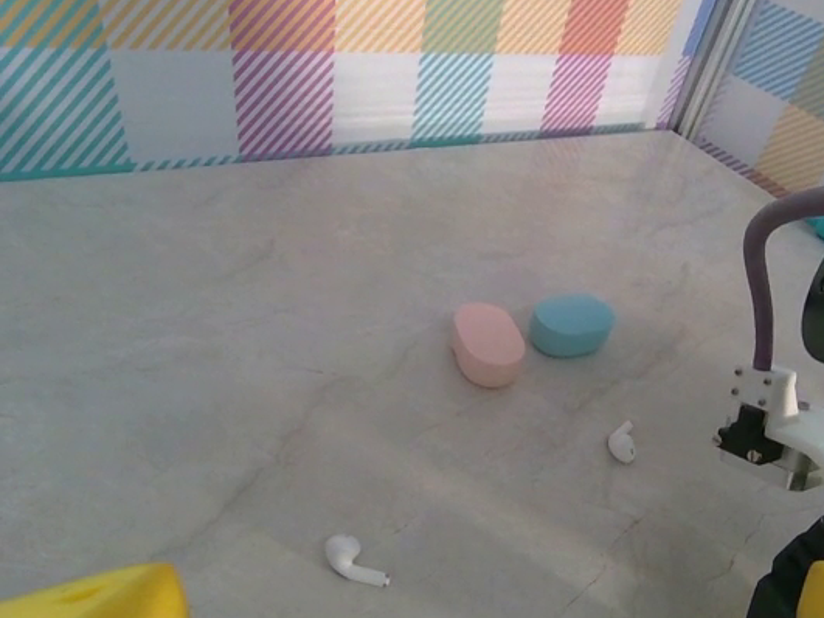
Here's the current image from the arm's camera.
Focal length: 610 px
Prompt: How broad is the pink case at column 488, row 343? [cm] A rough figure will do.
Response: 4

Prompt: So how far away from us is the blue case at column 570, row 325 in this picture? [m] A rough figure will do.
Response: 0.40

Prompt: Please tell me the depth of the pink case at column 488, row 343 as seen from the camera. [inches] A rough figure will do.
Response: 15

